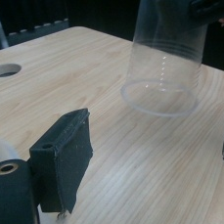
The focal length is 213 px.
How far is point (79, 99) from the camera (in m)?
0.312
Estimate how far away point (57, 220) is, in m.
0.178
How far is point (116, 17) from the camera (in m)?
1.299
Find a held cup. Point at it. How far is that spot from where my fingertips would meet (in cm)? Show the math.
Where the fingertips would meet: pixel (155, 131), depth ≈ 11.4 cm
Held cup: pixel (163, 62), depth ≈ 15.5 cm
Ahead = object depth − fingertip depth = 15.5 − 11.4 = 4.1 cm
Right of the fingertips ≈ 0.9 cm
Down from the fingertips ≈ -4.7 cm
Distance = √(ahead² + right² + down²) = √(4.1² + 0.9² + (-4.7)²) = 6.3 cm
